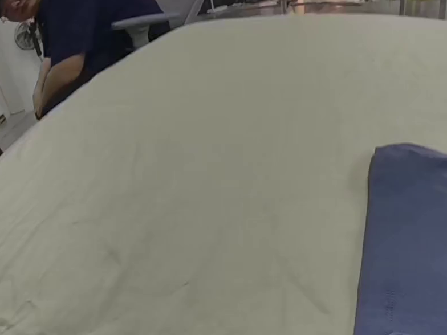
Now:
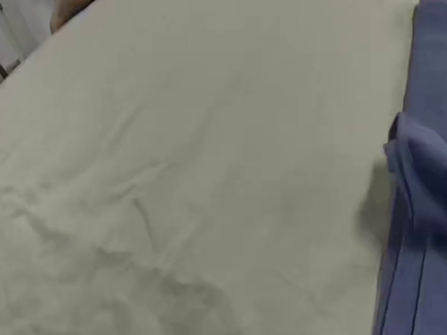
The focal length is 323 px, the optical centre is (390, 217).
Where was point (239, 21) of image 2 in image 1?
[209, 167]
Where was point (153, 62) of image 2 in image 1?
[132, 206]
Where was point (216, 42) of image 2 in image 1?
[189, 193]
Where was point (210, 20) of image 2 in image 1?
[182, 158]
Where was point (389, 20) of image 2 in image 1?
[345, 176]
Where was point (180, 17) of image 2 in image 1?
[155, 145]
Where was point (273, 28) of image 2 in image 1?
[240, 182]
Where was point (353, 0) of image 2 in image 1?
[314, 145]
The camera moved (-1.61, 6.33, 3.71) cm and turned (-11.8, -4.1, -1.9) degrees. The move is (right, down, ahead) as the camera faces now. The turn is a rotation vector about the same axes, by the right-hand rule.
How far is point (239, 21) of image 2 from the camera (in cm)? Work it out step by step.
Same point in image 1: (209, 167)
Lens distortion: too large to triangulate
Depth ≈ 22.9 cm
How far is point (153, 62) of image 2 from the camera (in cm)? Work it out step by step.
Same point in image 1: (132, 206)
Lens distortion: too large to triangulate
Depth ≈ 20.2 cm
